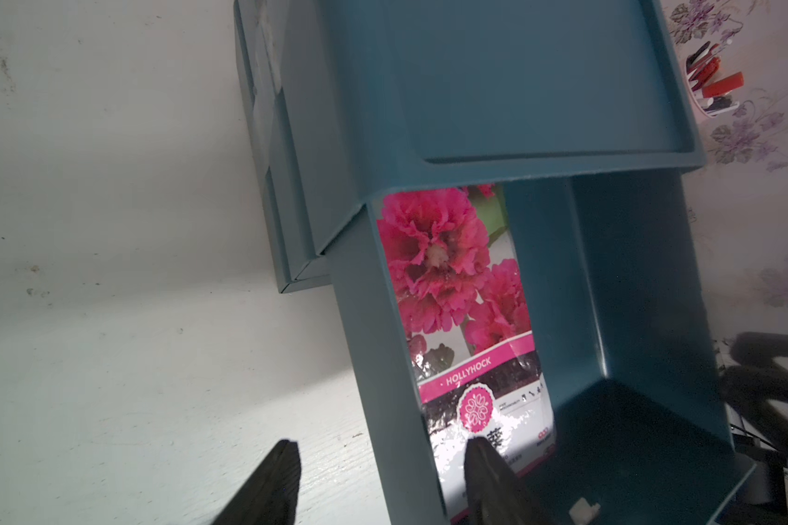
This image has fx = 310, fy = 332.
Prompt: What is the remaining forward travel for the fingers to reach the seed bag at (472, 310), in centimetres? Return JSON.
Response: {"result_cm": 8.1}

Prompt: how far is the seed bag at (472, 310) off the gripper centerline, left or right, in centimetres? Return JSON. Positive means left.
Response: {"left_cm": -4.7}

